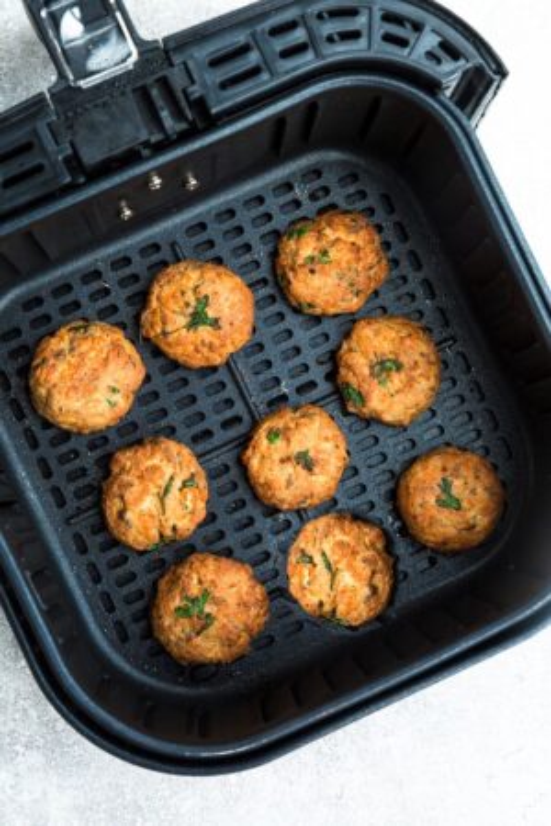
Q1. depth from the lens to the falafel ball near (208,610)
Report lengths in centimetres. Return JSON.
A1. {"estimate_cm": 63.9}

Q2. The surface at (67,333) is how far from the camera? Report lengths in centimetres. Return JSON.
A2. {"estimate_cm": 64.0}

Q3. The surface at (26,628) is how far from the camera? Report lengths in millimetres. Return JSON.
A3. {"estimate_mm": 603}

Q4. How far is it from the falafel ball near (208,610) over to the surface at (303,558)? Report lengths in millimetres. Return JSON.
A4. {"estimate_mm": 48}

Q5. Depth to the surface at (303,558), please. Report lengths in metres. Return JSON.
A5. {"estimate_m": 0.653}

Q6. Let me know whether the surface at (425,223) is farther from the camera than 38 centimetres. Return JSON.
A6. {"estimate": true}

